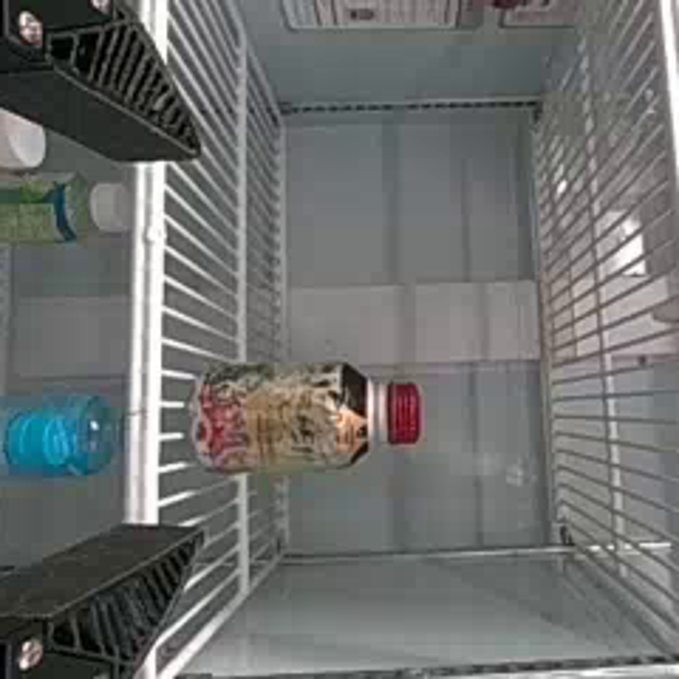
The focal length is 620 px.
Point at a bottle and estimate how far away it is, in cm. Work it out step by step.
Pixel: (52, 207)
Opposite edges: (21, 183), (23, 243)
Size in the image = sqrt((23 - 21)^2 + (243 - 183)^2) = 60 px
Real size: about 4.6 cm
Depth = focal length * real size / size in the image = 620 * 4.6 / 60 = 47.5 cm
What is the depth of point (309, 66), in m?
0.572
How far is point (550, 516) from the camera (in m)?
0.632
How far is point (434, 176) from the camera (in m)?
0.676
